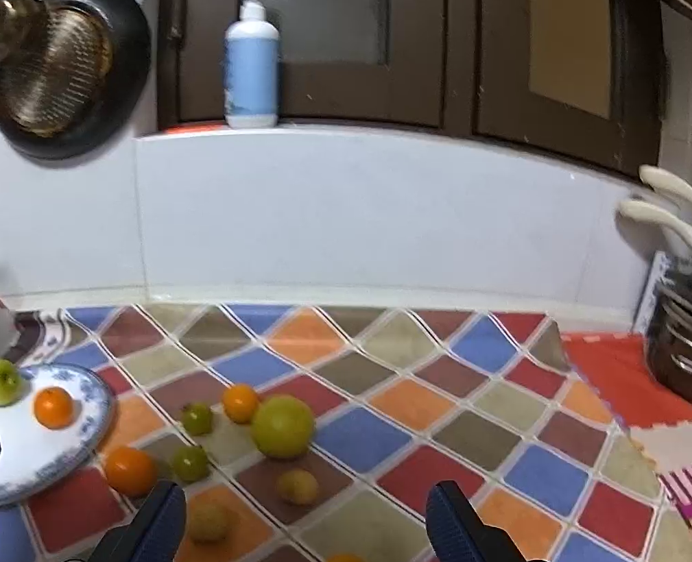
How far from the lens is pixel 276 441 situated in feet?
0.968

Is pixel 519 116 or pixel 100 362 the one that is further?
pixel 519 116

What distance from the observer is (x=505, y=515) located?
26.8 cm

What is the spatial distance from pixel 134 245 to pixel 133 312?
0.273ft

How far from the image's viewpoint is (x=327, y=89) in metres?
0.502

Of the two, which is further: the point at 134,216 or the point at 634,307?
the point at 634,307

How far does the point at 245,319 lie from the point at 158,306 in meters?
0.110

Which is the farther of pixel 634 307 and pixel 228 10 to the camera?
pixel 634 307

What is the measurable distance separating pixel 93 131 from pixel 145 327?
0.249 m

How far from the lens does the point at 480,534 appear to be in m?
0.078

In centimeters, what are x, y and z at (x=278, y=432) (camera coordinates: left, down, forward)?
(5.0, 11.1, 29.6)

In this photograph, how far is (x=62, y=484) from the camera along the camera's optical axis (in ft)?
0.813

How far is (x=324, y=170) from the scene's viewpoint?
470 millimetres

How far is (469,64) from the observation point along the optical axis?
19.72 inches

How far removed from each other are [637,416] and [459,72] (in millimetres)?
478

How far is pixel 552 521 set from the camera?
26.0 cm

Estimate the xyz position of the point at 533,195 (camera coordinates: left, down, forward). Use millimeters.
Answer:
(-240, -119, 502)
